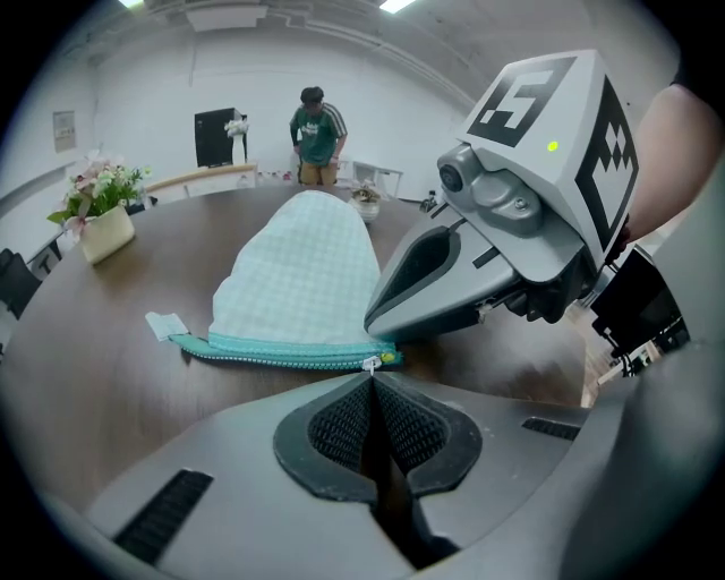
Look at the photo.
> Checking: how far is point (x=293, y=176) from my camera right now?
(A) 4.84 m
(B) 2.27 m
B
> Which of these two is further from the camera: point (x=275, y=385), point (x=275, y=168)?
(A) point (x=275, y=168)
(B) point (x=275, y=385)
A
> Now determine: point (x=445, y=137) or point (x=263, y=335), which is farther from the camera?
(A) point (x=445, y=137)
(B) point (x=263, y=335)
A
